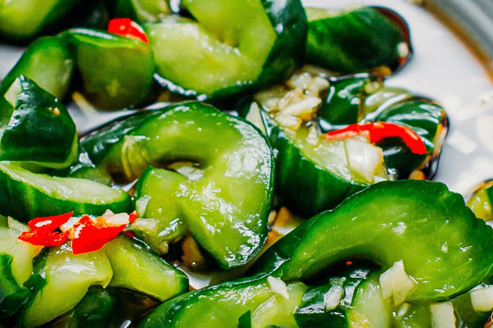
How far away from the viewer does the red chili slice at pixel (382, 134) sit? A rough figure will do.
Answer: approx. 316 mm
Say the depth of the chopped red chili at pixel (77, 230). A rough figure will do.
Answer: approx. 290 mm
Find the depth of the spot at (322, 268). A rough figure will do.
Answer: approx. 292 mm
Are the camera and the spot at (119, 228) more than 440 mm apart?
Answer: nope
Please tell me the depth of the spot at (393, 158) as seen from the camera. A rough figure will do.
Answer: approx. 314 mm
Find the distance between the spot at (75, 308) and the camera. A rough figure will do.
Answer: approx. 292 mm
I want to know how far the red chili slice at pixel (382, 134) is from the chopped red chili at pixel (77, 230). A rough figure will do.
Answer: approx. 76 mm
